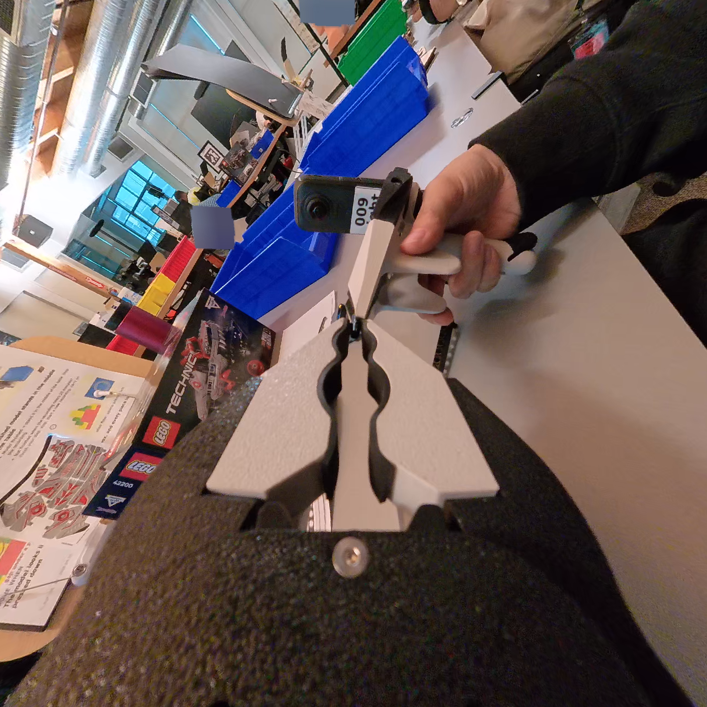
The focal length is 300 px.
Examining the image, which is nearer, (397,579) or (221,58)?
(397,579)

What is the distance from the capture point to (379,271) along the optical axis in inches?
6.30

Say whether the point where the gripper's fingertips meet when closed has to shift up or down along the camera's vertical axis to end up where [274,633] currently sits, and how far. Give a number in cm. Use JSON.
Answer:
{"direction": "down", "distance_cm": 5.4}

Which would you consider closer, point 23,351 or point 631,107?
point 631,107

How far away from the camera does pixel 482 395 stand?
22.5 cm

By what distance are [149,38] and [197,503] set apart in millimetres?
7752

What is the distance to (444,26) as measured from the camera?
32.02 inches

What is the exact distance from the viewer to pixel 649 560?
134 millimetres

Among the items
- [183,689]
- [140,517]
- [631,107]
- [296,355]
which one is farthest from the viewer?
[631,107]

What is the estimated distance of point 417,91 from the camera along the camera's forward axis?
1.808 feet

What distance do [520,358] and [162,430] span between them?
0.360 m

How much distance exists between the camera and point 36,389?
40.3 cm

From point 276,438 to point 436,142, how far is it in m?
0.581

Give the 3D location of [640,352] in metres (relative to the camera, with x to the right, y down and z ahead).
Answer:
(0.167, -0.001, 0.173)

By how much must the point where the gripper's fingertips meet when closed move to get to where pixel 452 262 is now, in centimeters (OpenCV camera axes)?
(5.8, -3.9, 2.2)

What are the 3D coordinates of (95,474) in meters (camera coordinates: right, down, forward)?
(-0.328, 0.153, 0.377)

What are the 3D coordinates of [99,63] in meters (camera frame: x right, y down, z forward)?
(-3.740, -4.266, 4.369)

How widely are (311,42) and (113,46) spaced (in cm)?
286.9

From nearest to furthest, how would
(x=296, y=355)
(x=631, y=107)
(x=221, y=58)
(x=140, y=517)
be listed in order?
(x=140, y=517) < (x=296, y=355) < (x=631, y=107) < (x=221, y=58)

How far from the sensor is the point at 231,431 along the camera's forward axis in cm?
7.8

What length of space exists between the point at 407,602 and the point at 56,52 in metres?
6.384

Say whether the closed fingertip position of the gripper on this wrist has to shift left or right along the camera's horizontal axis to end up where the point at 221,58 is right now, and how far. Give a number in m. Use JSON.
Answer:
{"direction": "left", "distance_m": 0.468}

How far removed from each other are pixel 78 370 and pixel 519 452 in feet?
1.866

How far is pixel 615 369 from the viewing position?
0.177 metres

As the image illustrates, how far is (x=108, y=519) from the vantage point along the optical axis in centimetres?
33.5

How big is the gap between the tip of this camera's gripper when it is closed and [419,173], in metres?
0.436
